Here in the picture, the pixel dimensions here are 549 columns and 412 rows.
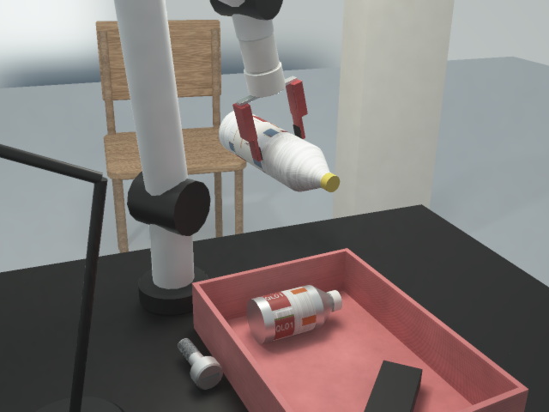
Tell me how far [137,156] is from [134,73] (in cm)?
128.6

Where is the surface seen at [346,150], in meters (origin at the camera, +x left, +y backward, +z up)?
(-0.252, -2.241, 0.194)

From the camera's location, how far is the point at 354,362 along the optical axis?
0.865 metres

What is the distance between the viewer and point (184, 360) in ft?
2.859

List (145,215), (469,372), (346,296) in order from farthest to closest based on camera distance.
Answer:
(346,296), (145,215), (469,372)

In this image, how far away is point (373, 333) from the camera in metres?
0.928

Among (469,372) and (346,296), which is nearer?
(469,372)

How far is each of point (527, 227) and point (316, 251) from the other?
6.054 ft

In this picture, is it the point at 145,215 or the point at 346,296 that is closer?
the point at 145,215

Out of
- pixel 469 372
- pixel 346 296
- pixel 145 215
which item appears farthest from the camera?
pixel 346 296

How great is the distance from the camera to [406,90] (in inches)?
84.32

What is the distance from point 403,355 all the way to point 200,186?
37.4cm

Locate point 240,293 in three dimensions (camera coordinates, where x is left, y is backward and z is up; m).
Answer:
(0.050, -0.948, -0.130)

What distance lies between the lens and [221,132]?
4.173 feet

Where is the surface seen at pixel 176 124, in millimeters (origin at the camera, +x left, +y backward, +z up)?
(134, -877, 112)

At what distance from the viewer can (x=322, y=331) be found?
931mm

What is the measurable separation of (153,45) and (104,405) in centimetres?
44.4

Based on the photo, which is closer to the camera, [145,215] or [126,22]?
[126,22]

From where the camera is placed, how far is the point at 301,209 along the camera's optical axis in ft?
9.381

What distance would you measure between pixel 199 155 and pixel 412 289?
1197 mm

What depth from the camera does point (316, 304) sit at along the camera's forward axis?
0.902 m

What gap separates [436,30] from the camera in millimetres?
2098

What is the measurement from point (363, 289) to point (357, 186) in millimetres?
1257
